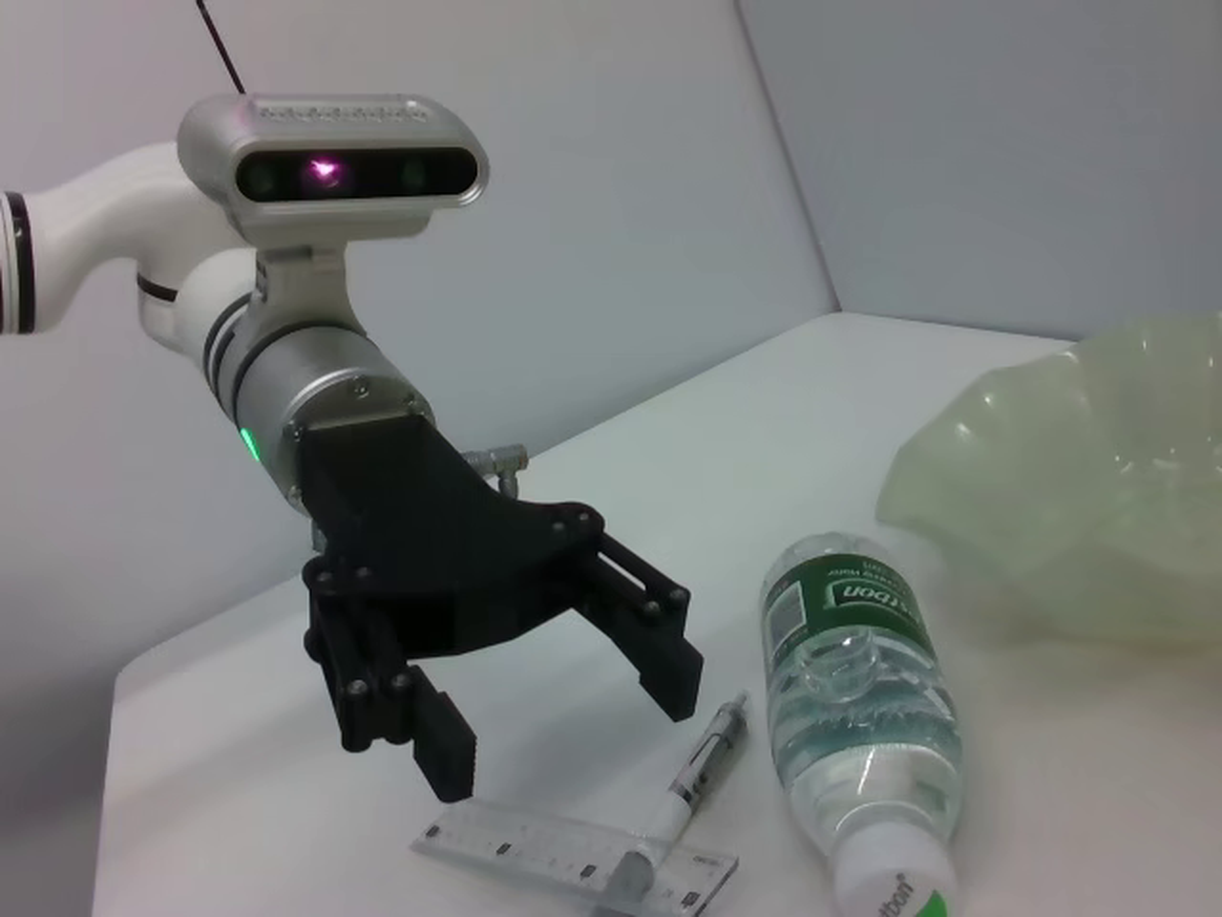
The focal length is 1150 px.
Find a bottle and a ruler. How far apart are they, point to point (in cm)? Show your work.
Bottle: pixel (862, 705), depth ≈ 35.6 cm
Ruler: pixel (571, 860), depth ≈ 41.1 cm
Gap across the image ≈ 11.3 cm
Depth gap = 41.1 − 35.6 = 5.5 cm
Straight-line distance = √(gap across the image² + depth gap²) = √(11.3² + 5.5²) = 12.6 cm
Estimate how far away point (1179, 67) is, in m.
0.54
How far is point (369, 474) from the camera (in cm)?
36.0
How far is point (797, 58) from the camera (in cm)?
81.4
